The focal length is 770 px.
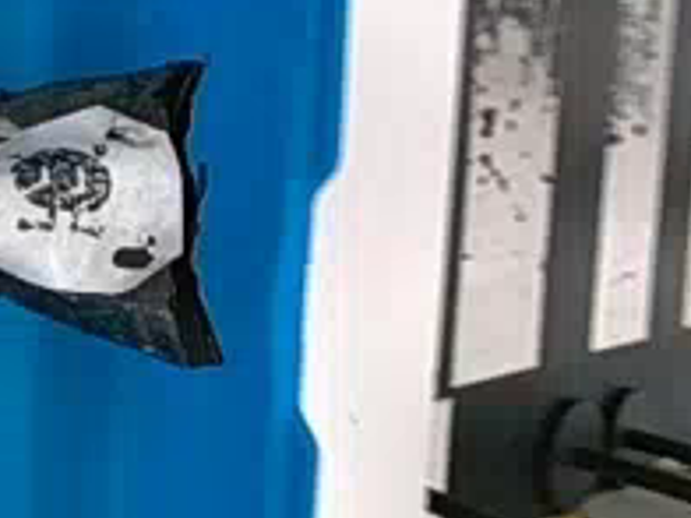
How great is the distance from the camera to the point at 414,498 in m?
0.434

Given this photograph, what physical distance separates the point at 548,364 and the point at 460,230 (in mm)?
615

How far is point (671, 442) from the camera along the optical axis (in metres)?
2.530

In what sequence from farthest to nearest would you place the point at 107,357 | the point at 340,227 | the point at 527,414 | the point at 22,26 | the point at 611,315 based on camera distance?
1. the point at 611,315
2. the point at 527,414
3. the point at 340,227
4. the point at 107,357
5. the point at 22,26

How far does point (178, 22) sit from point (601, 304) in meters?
2.376

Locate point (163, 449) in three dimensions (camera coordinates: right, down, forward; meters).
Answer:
(-0.065, 0.068, 0.269)

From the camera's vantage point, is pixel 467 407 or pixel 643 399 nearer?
pixel 467 407

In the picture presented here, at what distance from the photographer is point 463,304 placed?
1898 mm

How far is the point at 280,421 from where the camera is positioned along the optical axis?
0.249 metres

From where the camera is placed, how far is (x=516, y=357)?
6.962 ft

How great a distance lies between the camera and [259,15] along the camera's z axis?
9.34 inches

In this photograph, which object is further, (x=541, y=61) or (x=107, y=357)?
(x=541, y=61)

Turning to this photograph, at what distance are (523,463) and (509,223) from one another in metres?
0.681

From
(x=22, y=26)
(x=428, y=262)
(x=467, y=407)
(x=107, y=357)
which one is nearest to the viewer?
(x=22, y=26)

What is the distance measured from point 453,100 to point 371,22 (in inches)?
2.94

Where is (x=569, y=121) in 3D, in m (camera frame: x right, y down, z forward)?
(0.593, -0.380, 2.190)

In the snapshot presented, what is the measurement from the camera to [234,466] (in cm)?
25.7

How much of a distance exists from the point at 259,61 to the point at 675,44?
2.747 metres

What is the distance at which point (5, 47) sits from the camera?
0.755 feet

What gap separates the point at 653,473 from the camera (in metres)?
2.254

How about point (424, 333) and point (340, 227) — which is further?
point (424, 333)

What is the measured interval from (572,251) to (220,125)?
214.9cm

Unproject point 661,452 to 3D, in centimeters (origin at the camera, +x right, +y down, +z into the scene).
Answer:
(92.2, 57.5, 252.9)
